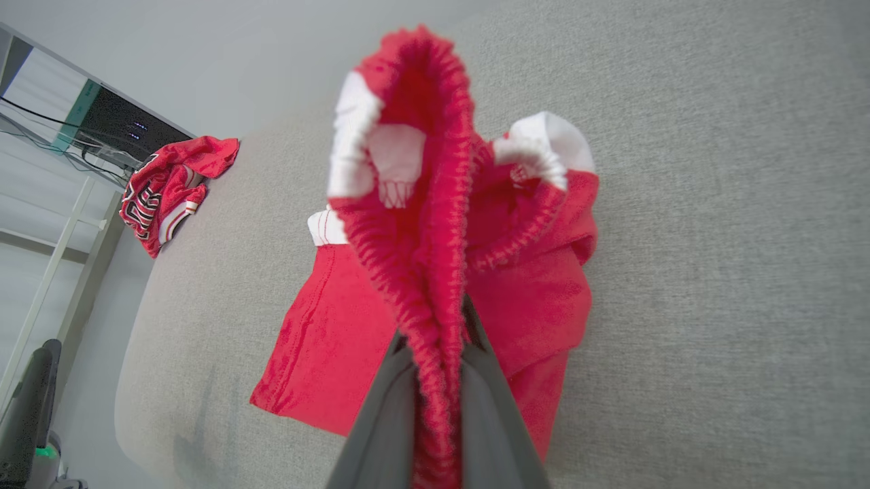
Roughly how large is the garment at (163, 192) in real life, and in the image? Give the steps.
Physical span ~ 17.9 cm
Edges: (132, 228), (213, 137)
Apparent span = sqrt((213 - 132)**2 + (228 - 137)**2) = 122 px
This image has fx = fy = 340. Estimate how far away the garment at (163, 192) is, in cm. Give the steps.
Distance from the camera = focal length * physical span / apparent span = 340 * 17.9 / 122 = 49.9 cm
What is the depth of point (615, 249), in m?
0.16
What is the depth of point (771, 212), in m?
0.13
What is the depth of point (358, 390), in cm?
19.1
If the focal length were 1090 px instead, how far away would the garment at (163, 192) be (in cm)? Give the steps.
Distance from the camera = focal length * physical span / apparent span = 1090 * 17.9 / 122 = 159.9 cm
